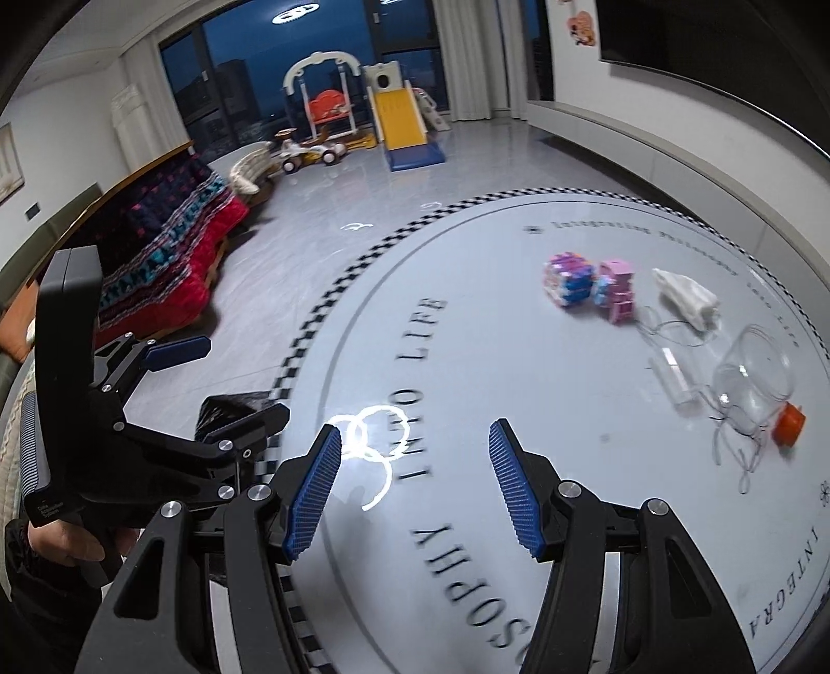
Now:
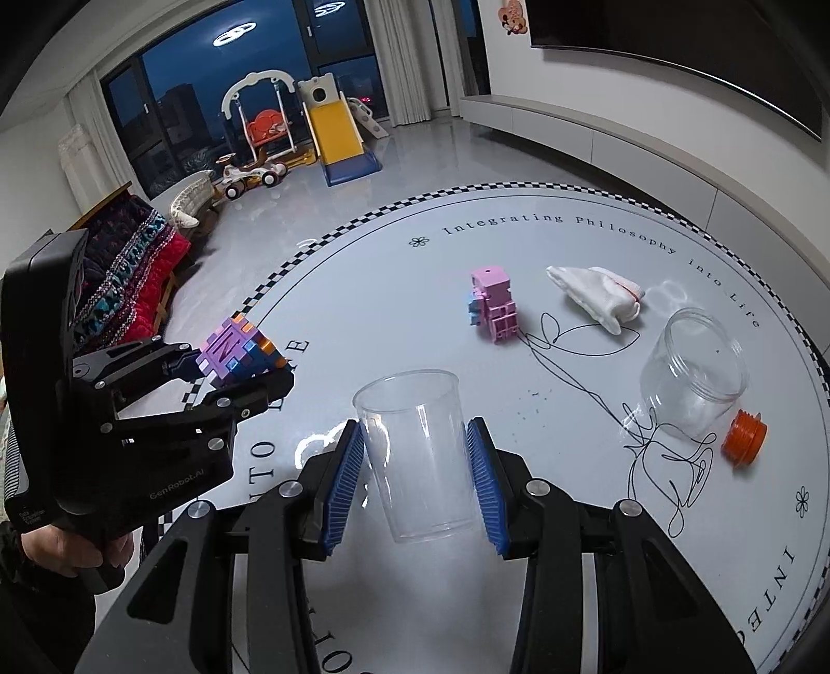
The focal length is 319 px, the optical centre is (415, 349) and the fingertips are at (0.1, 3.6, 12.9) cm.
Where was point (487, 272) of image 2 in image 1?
[614, 264]
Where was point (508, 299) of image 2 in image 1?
[628, 289]
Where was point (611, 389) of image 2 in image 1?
[698, 373]
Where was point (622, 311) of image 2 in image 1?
[707, 313]
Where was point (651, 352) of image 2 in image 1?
[725, 353]
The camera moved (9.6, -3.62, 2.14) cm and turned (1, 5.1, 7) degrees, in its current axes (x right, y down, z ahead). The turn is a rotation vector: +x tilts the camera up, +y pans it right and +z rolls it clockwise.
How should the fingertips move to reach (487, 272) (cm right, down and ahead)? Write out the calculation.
In image 1: (614, 264)
Lens distortion: too large to triangulate
Depth ≈ 24.3 cm
Right of the camera ≈ 5.7 cm
Down from the camera ≈ -6.1 cm
Offset = (right, down, depth) - fingertips = (5.7, -6.1, 24.3) - (0.1, 3.6, 12.9) = (5.6, -9.7, 11.4) cm
Between the fingers? no
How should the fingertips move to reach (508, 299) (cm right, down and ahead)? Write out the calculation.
In image 1: (628, 289)
Lens distortion: too large to triangulate
Depth ≈ 24.4 cm
Right of the camera ≈ 7.4 cm
Down from the camera ≈ -4.0 cm
Offset = (right, down, depth) - fingertips = (7.4, -4.0, 24.4) - (0.1, 3.6, 12.9) = (7.3, -7.6, 11.5) cm
Between the fingers? no
